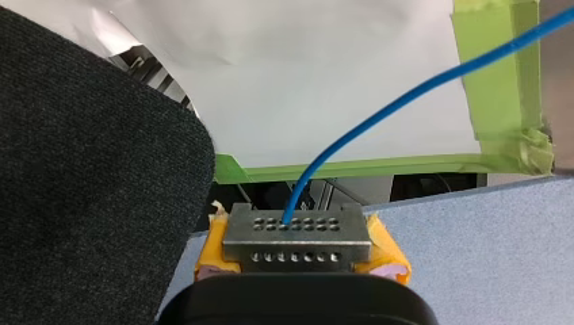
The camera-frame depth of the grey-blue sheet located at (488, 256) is 375mm.
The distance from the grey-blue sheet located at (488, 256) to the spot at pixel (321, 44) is 247mm.
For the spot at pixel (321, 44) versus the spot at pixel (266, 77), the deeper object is the spot at pixel (266, 77).
